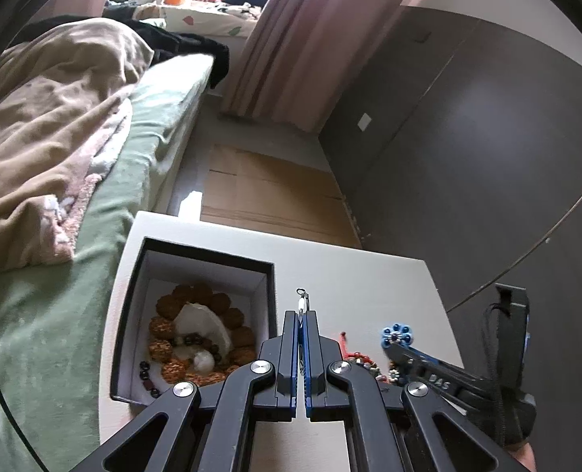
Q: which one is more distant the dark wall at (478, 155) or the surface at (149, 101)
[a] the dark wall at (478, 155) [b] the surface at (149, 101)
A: a
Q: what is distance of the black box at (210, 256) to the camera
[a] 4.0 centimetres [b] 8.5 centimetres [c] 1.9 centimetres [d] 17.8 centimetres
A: d
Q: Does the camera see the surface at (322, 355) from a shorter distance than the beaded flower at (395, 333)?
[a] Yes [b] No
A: a
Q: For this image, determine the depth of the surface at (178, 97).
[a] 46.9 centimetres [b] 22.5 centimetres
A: a
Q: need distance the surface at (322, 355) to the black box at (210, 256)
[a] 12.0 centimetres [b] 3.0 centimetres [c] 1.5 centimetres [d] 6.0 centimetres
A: a
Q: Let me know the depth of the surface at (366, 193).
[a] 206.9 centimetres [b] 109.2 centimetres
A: b
